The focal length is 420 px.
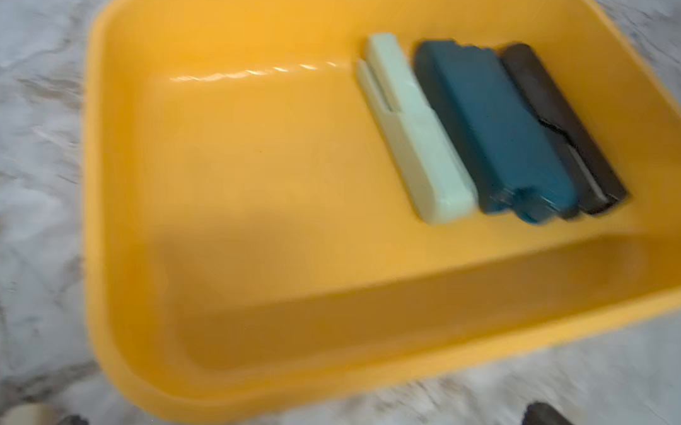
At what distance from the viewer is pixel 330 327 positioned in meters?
0.243

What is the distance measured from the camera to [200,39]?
276mm

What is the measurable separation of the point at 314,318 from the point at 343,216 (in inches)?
2.58

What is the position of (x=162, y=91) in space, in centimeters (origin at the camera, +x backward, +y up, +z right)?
(-28.4, 8.0, -12.6)

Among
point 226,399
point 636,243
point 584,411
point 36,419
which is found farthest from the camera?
point 636,243

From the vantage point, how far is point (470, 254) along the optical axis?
0.285 meters

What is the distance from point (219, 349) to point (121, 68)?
168 mm

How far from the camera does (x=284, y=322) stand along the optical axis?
9.41 inches

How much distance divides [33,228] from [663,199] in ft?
1.287

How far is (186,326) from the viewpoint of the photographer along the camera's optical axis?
22.6cm

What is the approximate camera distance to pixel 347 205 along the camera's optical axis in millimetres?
281

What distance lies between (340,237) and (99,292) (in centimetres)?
14.4

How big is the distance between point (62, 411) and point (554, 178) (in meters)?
0.314

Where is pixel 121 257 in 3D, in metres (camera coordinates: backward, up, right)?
(-0.195, -0.020, -0.106)

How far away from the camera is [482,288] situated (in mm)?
276

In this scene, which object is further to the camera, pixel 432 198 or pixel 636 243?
pixel 636 243

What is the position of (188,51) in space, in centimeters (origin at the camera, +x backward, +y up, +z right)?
(-27.9, 10.4, -10.6)

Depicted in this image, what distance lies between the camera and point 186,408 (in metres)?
0.153

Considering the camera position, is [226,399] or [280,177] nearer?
[226,399]

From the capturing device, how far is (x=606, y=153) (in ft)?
1.053

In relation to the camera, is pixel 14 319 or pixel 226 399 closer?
pixel 226 399

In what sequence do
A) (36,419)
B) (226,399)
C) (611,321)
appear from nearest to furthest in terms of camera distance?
(226,399), (36,419), (611,321)

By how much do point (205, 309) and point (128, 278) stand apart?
1.85 inches
